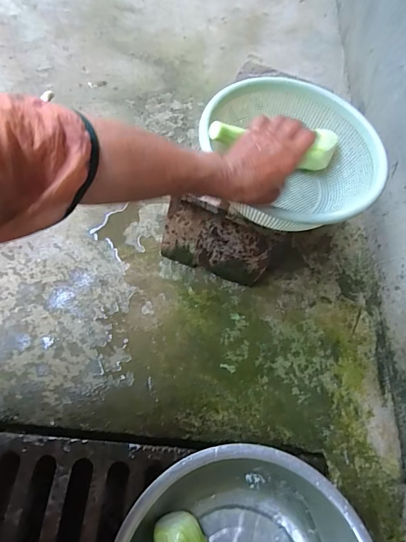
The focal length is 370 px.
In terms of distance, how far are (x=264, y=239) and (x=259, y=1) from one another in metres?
1.19

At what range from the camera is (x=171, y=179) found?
35.0cm

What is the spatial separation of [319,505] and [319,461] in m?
0.08

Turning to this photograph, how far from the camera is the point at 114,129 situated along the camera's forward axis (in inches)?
12.46

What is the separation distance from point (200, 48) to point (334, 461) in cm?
118.1

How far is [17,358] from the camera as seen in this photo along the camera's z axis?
0.60 meters

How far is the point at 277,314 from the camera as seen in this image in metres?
0.69

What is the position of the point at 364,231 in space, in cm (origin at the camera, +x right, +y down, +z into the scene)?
(35.7, -8.7, 81.6)

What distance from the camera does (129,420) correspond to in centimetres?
57.6

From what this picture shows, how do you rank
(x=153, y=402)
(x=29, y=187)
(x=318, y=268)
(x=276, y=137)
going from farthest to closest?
(x=318, y=268) > (x=153, y=402) > (x=276, y=137) > (x=29, y=187)

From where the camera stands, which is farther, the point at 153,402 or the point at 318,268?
the point at 318,268

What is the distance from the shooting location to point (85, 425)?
0.57 metres

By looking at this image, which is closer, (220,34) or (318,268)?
(318,268)

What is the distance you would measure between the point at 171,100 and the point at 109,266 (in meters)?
0.55

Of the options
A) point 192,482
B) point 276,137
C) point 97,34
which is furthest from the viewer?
point 97,34

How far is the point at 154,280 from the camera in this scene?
0.71 metres

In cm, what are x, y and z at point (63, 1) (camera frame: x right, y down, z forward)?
(-46.1, -89.2, 122.1)

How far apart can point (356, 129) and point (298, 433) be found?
494 mm

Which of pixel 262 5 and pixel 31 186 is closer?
pixel 31 186

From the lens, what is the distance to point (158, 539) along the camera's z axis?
0.44 meters

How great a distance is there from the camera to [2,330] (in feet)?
2.05

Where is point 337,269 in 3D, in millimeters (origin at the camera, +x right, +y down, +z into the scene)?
(278, -3, 761)

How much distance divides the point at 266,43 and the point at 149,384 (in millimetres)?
1156
